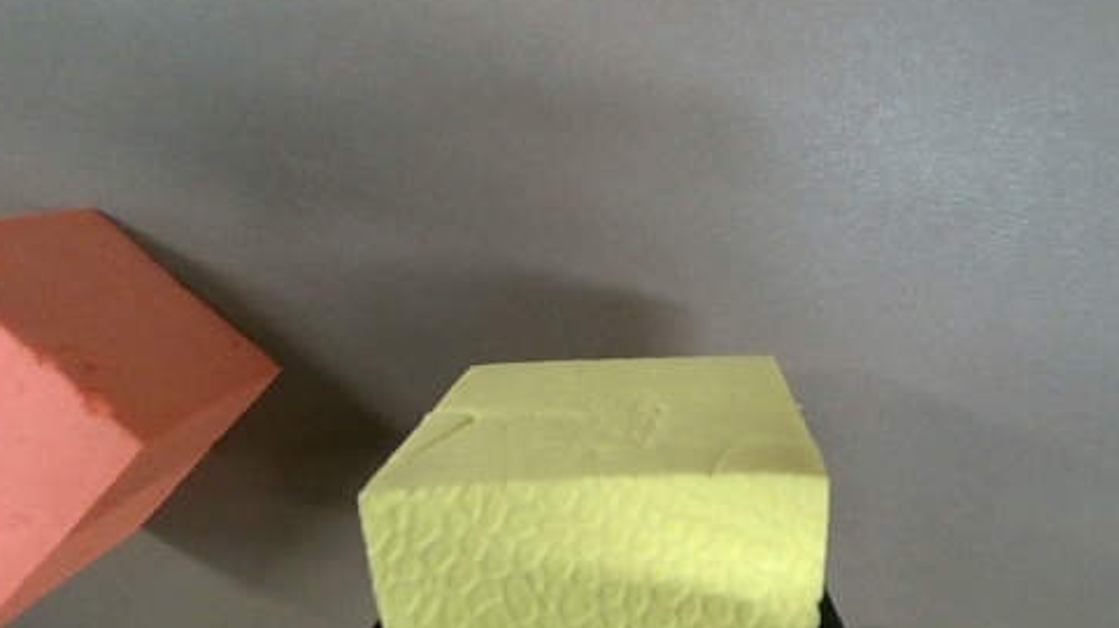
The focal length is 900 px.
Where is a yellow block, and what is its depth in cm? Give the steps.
Position in the image: (594, 533)
Edges: (373, 579), (822, 579)
Apparent span = 822 - 373 = 449 px
True span ≈ 6.0 cm
Distance from the camera = focal length · true span / apparent span = 900 · 6.0 / 449 = 12.0 cm
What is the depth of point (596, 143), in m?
0.217
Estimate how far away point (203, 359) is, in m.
0.205
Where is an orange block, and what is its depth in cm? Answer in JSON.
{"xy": [87, 382], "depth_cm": 17.2}
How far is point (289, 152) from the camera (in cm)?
21.8
